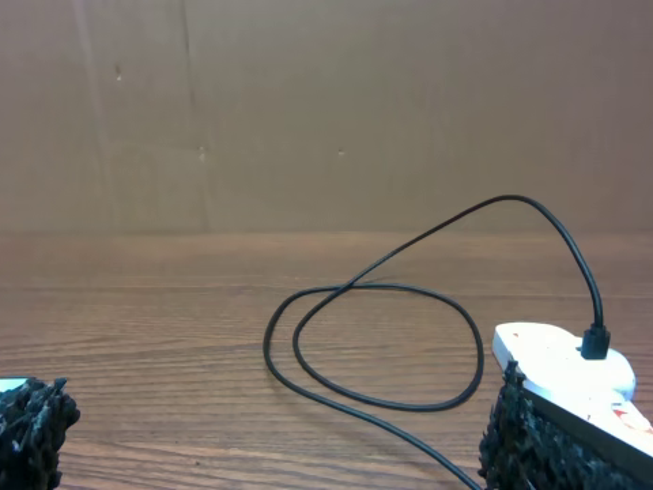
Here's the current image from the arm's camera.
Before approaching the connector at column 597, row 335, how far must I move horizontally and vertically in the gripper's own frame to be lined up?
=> Right 7.9 in and down 3.9 in.
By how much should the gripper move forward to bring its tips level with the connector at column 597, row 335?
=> 6.3 in.
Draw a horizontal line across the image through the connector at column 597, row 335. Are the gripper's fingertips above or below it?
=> Below.
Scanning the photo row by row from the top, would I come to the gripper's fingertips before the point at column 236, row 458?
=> Yes.
